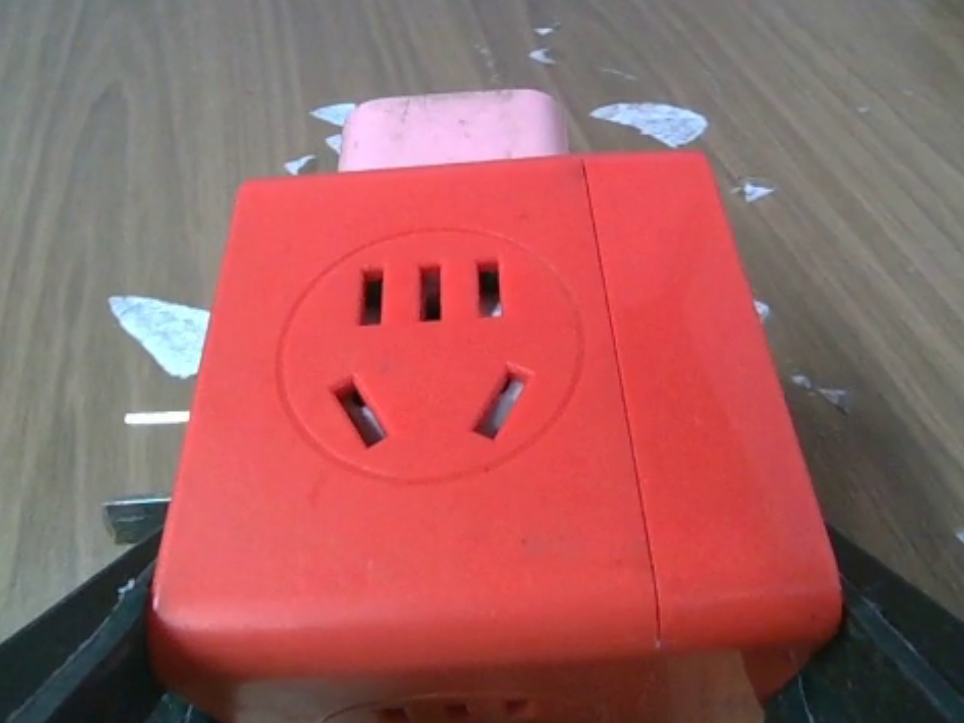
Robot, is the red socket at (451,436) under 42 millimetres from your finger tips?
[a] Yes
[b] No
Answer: a
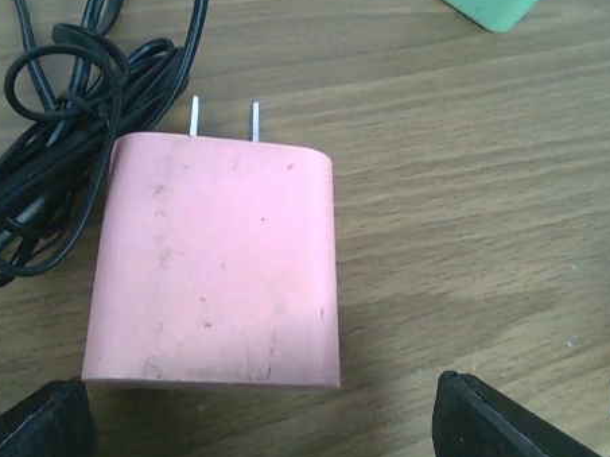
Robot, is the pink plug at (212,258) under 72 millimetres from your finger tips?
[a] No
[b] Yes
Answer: b
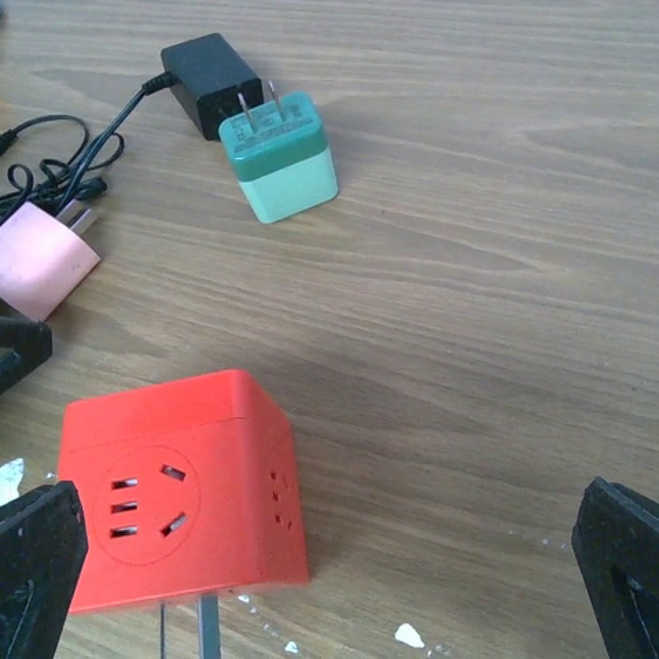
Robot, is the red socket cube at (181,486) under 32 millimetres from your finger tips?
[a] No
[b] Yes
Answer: a
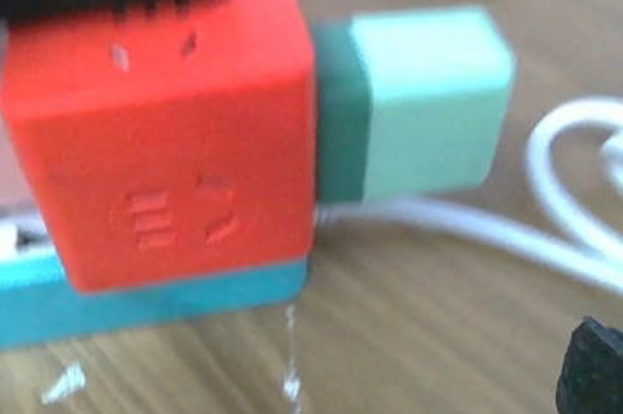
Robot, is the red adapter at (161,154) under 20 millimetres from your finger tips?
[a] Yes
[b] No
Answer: b
